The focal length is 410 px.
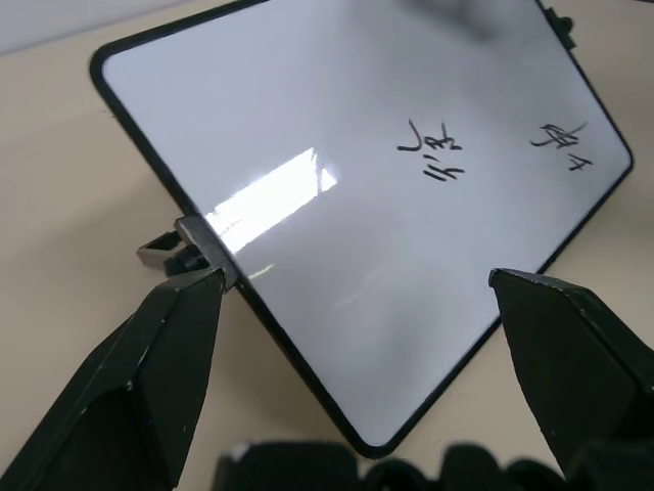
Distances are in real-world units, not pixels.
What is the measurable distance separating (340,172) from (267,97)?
0.050 metres

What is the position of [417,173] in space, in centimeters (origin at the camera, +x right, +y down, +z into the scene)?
(5.0, -4.1, 22.2)

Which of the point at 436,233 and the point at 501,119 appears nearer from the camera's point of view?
the point at 436,233

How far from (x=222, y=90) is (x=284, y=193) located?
0.182ft

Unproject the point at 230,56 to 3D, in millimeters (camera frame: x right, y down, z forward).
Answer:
(-46, -91, 190)

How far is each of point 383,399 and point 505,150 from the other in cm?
17.1

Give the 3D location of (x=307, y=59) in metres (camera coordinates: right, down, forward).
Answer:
(-0.010, -0.097, 0.207)

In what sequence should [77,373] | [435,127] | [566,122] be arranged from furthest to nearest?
1. [566,122]
2. [435,127]
3. [77,373]

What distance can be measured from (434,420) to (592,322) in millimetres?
143

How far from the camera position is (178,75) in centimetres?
17.9

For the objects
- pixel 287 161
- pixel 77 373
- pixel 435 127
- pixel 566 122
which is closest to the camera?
pixel 77 373

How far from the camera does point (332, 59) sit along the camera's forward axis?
0.214 m

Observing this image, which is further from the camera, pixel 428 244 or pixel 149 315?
pixel 428 244

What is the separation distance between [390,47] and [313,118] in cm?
7.4

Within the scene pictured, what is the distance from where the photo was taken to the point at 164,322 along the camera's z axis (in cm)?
6.9

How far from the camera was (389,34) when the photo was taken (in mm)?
234

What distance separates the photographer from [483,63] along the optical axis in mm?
261

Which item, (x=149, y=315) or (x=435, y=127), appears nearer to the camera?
(x=149, y=315)

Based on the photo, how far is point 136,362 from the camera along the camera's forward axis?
0.202ft

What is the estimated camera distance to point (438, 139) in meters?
0.233

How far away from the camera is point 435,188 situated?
22.5 centimetres

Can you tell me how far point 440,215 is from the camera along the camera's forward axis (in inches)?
8.77

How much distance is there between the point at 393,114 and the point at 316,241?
0.293 feet
